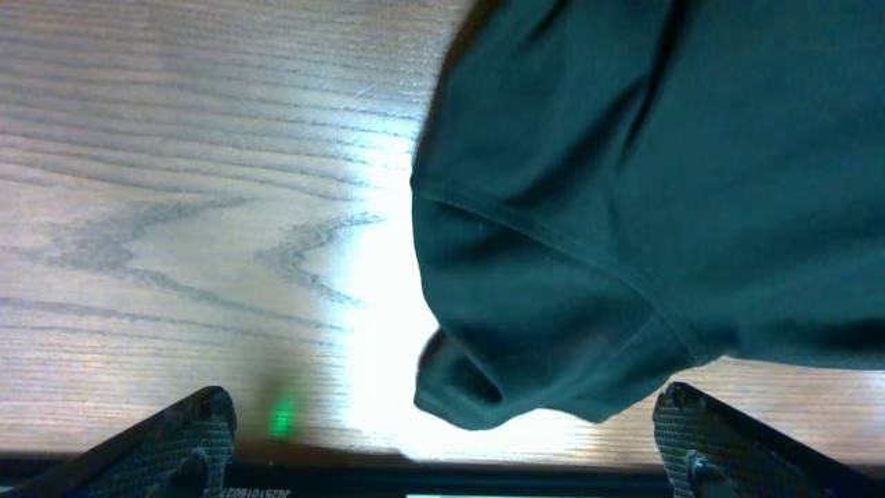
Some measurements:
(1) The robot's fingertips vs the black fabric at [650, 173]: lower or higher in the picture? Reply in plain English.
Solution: In the picture, the robot's fingertips appear lower than the black fabric at [650, 173].
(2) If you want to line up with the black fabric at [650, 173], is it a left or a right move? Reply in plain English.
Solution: To center on the black fabric at [650, 173], the arm must translate right.
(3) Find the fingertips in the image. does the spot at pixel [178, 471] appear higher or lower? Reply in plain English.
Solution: In the image, the spot at pixel [178, 471] appears lower than the fingertips.
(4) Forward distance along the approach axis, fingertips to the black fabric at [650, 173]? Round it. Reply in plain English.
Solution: Ignoring sideways offset, the black fabric at [650, 173] is ahead of the fingertips along the gripper's axis by 13 cm.
